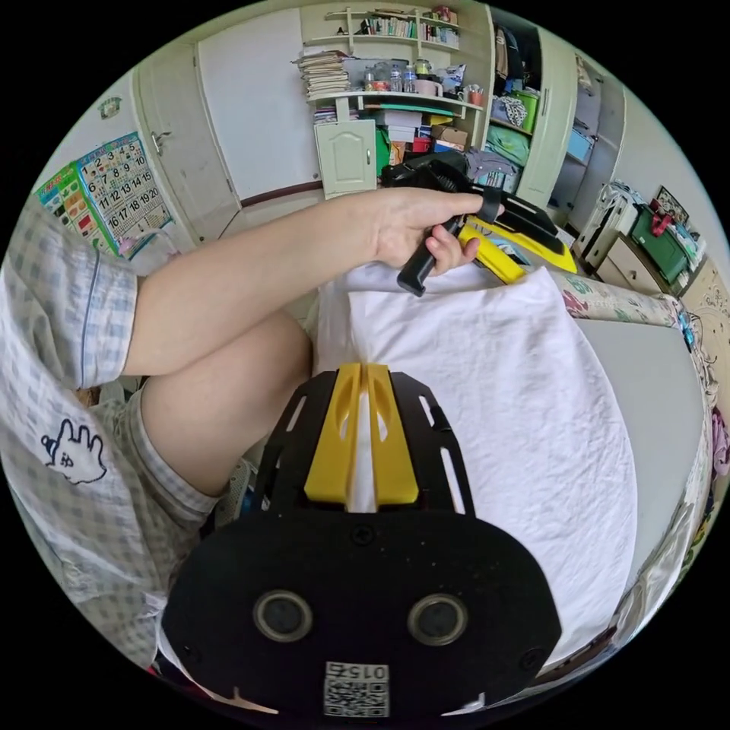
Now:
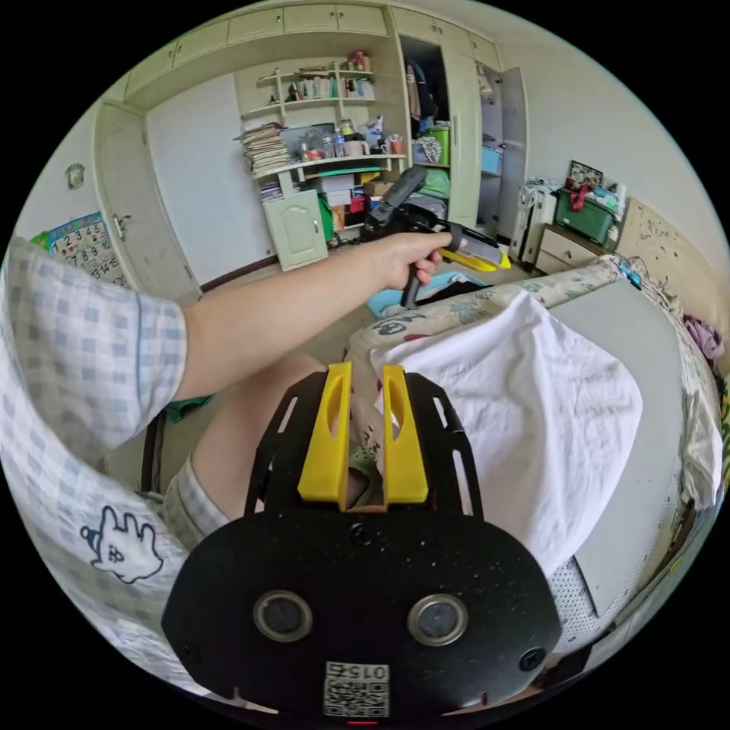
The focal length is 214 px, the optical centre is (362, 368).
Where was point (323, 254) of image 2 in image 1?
[372, 187]
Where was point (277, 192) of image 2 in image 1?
[331, 116]
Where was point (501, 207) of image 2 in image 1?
[579, 196]
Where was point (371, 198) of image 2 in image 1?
[437, 142]
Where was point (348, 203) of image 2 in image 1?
[411, 141]
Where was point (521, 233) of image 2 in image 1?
[592, 230]
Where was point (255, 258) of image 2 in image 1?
[301, 181]
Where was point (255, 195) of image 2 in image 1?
[308, 118]
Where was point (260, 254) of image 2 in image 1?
[306, 177]
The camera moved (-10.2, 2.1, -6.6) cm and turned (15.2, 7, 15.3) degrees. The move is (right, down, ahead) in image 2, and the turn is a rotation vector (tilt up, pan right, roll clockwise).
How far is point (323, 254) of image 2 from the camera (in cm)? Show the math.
Match in image 1: (372, 187)
Lens distortion: too large to triangulate
Estimated depth: about 180.0 cm
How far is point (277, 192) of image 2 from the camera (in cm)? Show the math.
Match in image 1: (331, 116)
Lens distortion: too large to triangulate
Estimated depth: about 134.0 cm
